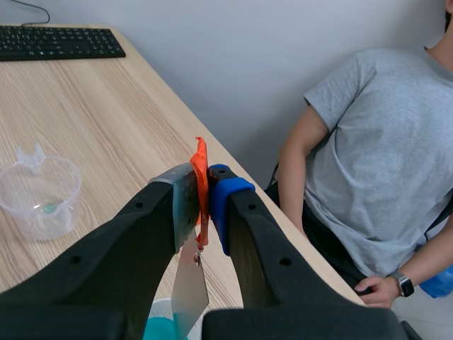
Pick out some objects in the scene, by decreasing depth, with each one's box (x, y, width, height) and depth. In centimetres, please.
smartwatch: [389, 271, 26, 27]; 70.9 cm
black keyboard: [0, 26, 126, 35]; 59.2 cm
clear plastic cup: [0, 144, 81, 96]; 41.5 cm

